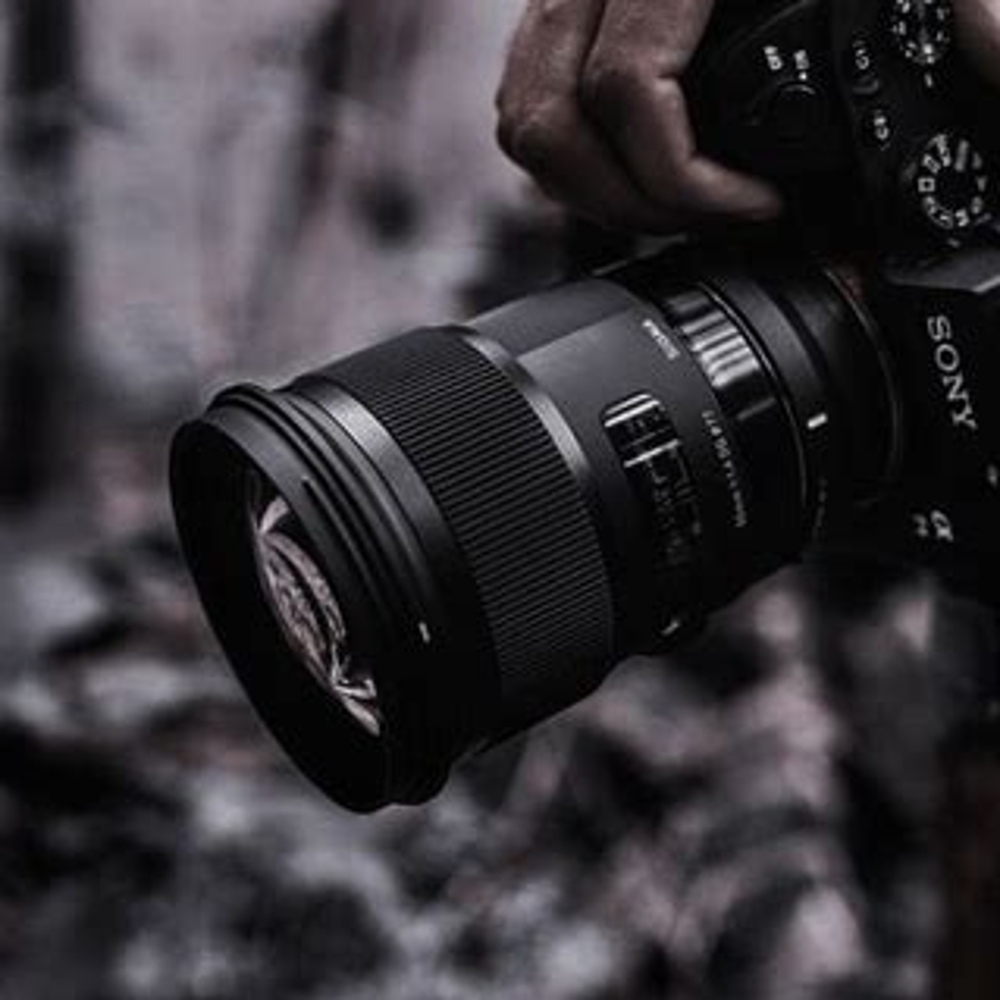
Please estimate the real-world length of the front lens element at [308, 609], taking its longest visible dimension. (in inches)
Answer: 2.3 inches
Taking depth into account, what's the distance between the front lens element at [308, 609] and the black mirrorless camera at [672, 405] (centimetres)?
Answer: 8.5 centimetres
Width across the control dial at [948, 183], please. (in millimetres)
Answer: 22 millimetres
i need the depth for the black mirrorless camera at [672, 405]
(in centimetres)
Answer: 68.5 centimetres
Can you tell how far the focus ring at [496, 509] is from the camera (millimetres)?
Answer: 654 millimetres
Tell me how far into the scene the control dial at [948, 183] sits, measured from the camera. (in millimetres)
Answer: 725 millimetres
